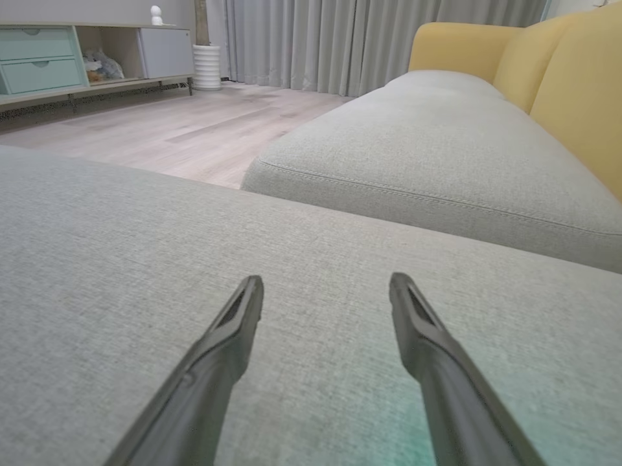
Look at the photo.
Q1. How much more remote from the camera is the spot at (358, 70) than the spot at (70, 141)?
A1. 1.68 m

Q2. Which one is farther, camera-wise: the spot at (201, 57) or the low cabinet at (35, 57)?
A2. the spot at (201, 57)

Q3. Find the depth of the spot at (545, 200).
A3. 0.38 m

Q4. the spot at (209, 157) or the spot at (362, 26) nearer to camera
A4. the spot at (209, 157)

